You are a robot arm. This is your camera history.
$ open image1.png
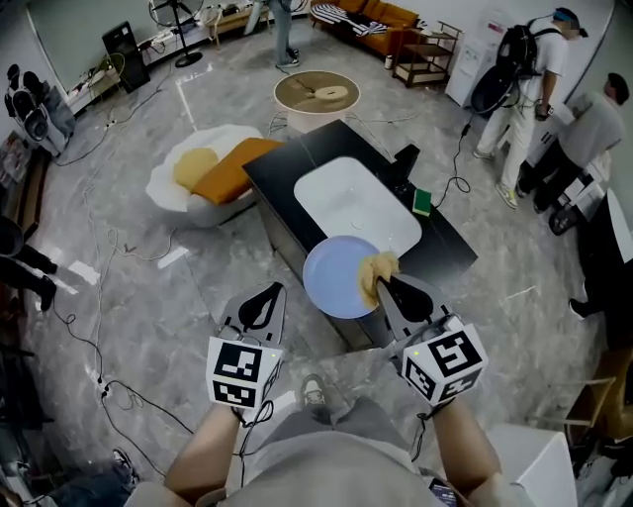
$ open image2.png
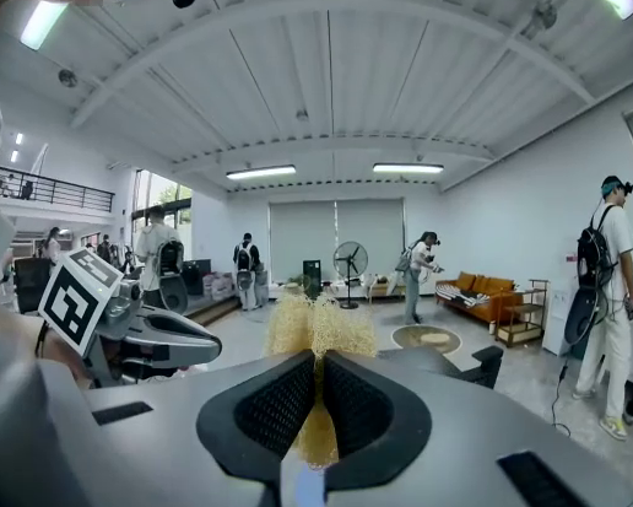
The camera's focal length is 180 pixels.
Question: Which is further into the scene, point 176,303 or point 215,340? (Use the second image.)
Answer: Point 176,303

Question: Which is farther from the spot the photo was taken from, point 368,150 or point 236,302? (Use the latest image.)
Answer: Point 236,302

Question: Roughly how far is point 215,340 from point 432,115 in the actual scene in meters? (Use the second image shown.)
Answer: Approximately 2.84 meters

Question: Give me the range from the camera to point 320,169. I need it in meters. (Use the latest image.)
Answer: Approximately 3.56 meters

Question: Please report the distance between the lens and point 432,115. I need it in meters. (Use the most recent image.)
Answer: Approximately 1.73 meters

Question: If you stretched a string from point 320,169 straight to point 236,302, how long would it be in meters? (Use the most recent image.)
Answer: Approximately 3.37 meters

